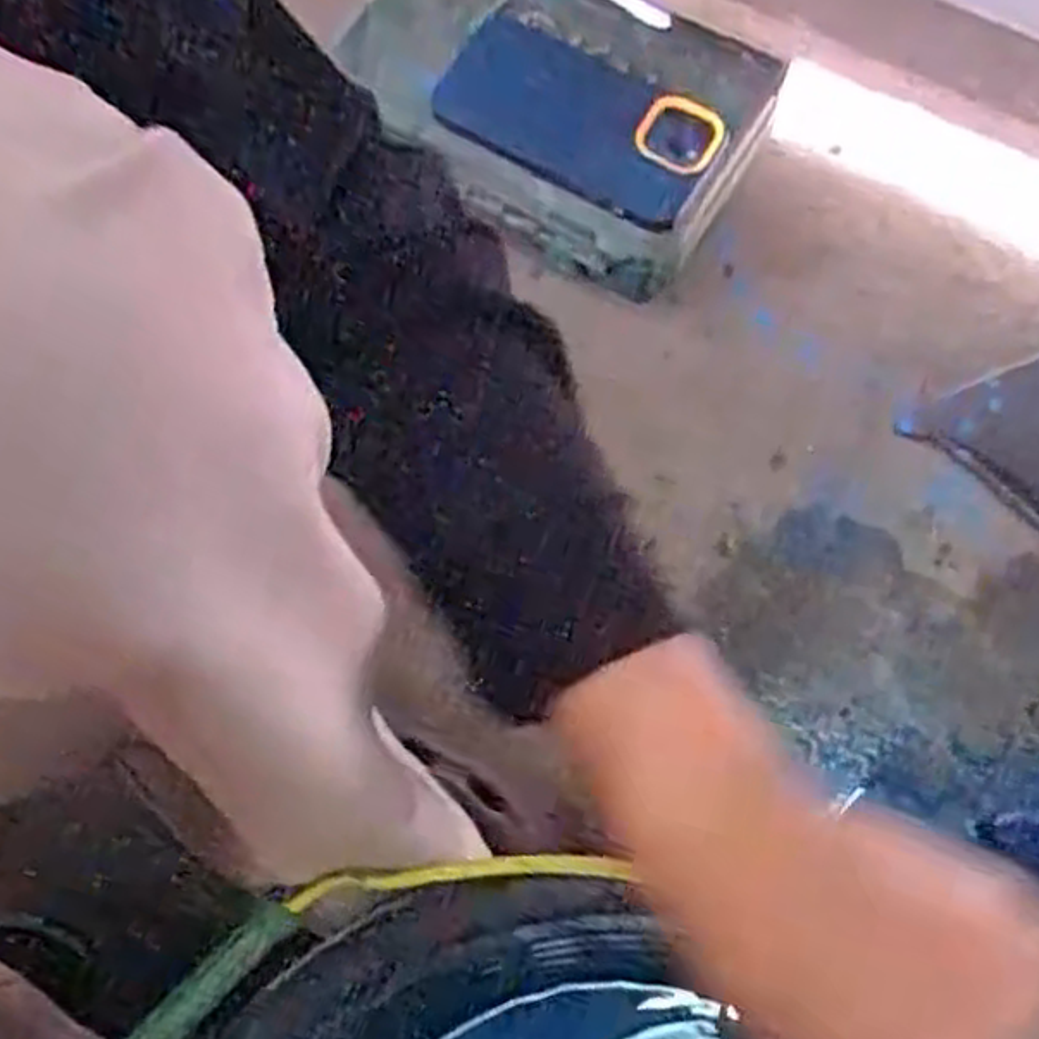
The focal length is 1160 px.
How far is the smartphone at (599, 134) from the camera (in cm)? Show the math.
Opposite edges: (452, 59), (700, 179)
Real span across the line of sight: about 16.7 cm
Span in pixels = sqrt((700 - 452)^2 + (179 - 59)^2) = 276 px
Distance from the camera = focal length * real span / span in pixels = 1160 * 16.7 / 276 = 70.2 cm
